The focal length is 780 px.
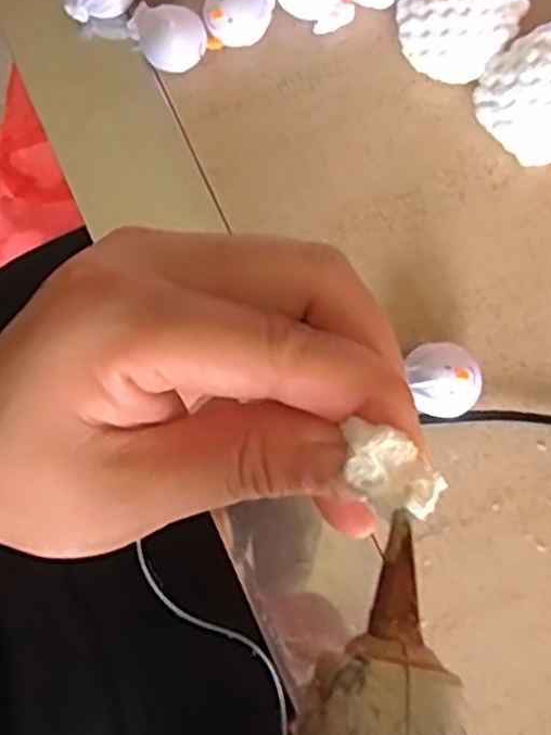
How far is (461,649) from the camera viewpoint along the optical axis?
0.972 ft

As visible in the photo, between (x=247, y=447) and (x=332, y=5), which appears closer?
(x=247, y=447)

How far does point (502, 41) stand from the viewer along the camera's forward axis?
0.283 metres

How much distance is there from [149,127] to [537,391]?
0.176 metres

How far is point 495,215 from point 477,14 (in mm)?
75

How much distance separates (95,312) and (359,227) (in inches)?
6.46

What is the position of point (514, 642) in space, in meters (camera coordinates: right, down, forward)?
(0.081, 0.091, 0.296)

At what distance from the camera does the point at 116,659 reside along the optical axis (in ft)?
1.203

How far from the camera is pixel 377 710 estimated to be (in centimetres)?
13.9

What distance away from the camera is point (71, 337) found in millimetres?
156

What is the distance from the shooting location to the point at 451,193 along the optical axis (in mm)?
298

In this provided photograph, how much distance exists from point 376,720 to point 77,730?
24.4 cm

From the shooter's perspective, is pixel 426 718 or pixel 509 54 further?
pixel 509 54

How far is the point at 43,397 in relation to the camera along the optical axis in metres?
0.160

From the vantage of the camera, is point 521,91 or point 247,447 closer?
point 247,447

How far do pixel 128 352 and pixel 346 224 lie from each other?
163 millimetres

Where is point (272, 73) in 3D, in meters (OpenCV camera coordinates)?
(-0.001, -0.116, 0.295)

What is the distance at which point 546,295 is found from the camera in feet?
0.982

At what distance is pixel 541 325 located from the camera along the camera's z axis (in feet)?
0.982

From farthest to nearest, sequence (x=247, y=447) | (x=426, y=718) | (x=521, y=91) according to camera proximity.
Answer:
(x=521, y=91), (x=247, y=447), (x=426, y=718)

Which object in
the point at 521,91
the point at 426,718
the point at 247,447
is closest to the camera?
the point at 426,718

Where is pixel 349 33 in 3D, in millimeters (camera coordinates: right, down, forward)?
(30, -133, 296)

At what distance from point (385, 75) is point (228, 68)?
63mm
